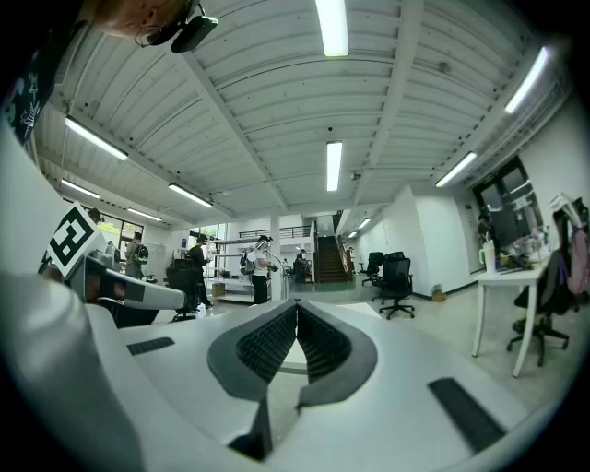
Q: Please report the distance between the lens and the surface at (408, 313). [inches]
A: Its depth is about 73.5 in.
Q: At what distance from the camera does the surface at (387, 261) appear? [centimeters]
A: It's about 264.8 cm away.
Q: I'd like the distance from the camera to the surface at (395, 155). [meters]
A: The camera is 2.094 m from the surface at (395, 155).
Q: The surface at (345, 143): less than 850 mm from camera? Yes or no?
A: no
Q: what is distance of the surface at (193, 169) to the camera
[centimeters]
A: Close to 222.8 cm.
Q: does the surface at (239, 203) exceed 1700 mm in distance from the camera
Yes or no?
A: yes
